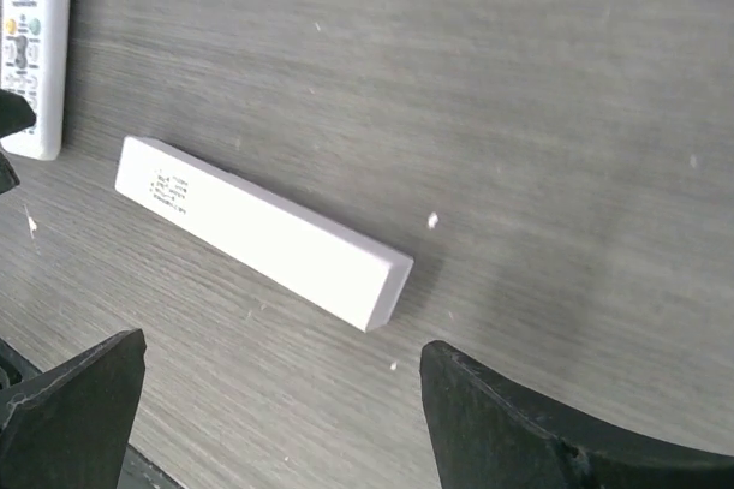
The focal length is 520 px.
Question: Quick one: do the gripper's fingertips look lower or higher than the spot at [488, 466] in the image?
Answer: higher

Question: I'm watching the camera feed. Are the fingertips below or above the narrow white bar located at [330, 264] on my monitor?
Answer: below

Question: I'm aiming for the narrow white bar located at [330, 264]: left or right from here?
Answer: right

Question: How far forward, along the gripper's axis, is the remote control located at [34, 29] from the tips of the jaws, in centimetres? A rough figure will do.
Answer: 22cm

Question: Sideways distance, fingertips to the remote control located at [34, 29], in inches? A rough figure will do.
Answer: left by 6in

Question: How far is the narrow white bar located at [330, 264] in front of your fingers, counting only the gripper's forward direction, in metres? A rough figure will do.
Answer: 0.05m

